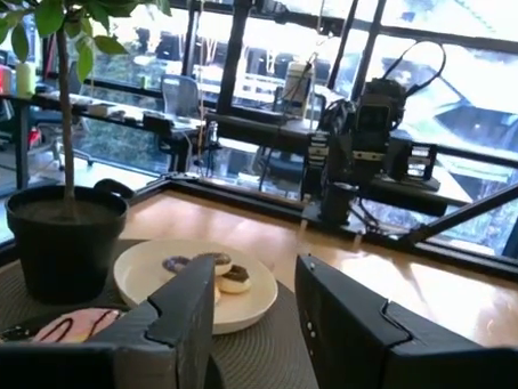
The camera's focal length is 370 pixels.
forward distance from the fingertips along the gripper's pointing direction to the small donut at column 234, row 281: 0.296 metres.
lateral gap from the gripper to the round black plate at column 23, row 331: 0.170 metres to the left.
offset to the white plate at column 140, row 274, gripper frame: 0.113 metres to the left, 0.176 metres down, 0.304 metres forward.
gripper-frame up/down to the small donut at column 234, row 281: 0.181 metres down.
the round black plate at column 23, row 331 forward separation from the jaw tips along the gripper's pointing direction: 0.144 metres.
